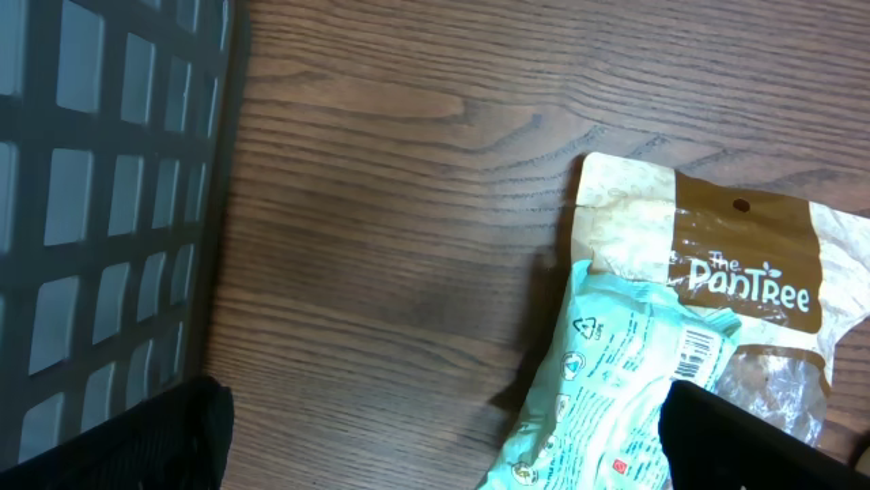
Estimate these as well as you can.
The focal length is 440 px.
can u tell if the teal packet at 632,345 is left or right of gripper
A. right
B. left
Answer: A
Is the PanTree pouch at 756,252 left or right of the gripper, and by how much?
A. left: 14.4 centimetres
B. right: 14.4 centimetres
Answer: B
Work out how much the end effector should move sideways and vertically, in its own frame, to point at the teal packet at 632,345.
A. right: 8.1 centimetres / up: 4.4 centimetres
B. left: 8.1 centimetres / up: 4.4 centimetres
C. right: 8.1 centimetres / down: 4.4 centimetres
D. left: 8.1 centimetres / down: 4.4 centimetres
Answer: C
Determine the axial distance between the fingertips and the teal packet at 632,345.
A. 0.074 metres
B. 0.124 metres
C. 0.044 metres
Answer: A
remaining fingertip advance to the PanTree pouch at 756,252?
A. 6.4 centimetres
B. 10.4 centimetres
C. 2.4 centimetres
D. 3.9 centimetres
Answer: B
